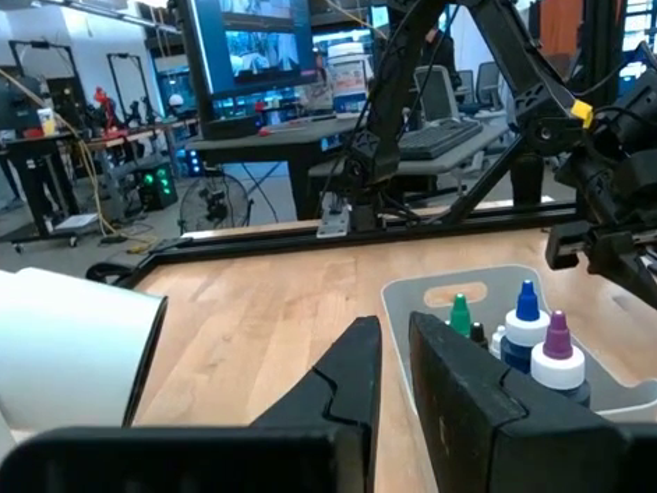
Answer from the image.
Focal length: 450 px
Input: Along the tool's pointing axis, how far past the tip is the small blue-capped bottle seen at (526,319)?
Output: Approx. 15.3 centimetres.
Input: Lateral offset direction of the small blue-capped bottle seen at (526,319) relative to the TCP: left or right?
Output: Right.
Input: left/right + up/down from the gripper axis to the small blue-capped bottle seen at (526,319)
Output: Right 10.1 centimetres; down 8.4 centimetres.
